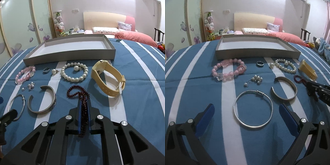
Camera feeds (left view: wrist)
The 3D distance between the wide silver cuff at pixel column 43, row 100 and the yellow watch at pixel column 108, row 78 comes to 5.8 in.
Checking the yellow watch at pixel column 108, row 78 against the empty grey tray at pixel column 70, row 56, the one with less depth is the yellow watch.
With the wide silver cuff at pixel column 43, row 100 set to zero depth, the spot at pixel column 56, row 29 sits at 61.2 in.
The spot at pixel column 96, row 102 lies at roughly 5.3 in from the camera.
